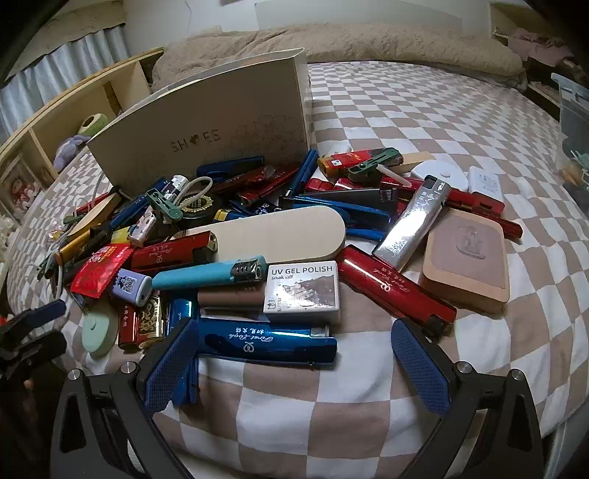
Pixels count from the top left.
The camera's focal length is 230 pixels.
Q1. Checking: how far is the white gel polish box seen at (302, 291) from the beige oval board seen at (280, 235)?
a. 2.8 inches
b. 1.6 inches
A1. b.

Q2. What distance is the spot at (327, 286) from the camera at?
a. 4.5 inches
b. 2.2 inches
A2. a.

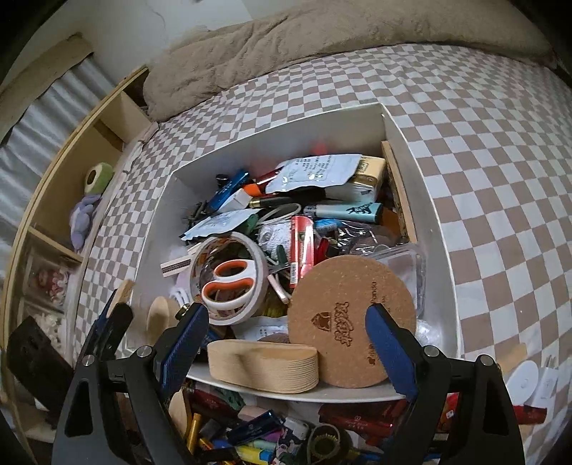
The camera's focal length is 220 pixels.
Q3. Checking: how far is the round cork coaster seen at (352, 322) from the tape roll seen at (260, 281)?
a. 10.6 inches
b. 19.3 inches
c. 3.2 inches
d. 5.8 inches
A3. c.

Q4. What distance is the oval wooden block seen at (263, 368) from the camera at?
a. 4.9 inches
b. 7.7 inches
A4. a.

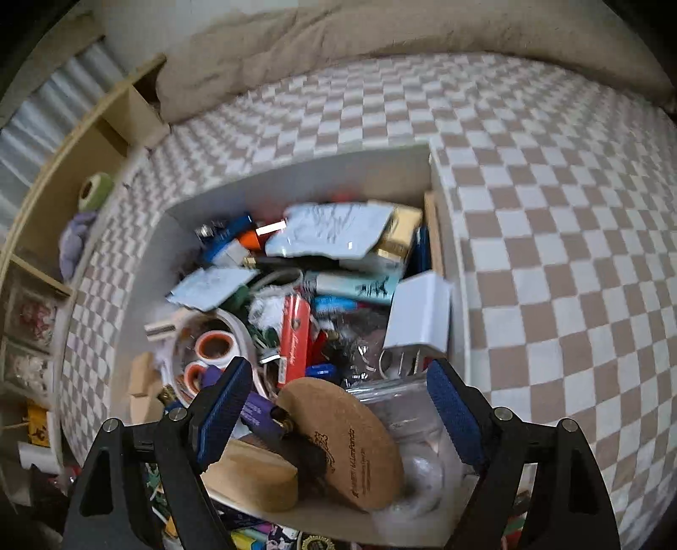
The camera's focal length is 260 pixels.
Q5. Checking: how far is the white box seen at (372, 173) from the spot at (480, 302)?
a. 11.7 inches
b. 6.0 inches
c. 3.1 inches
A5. b.

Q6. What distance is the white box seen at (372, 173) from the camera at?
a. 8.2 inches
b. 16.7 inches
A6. a.

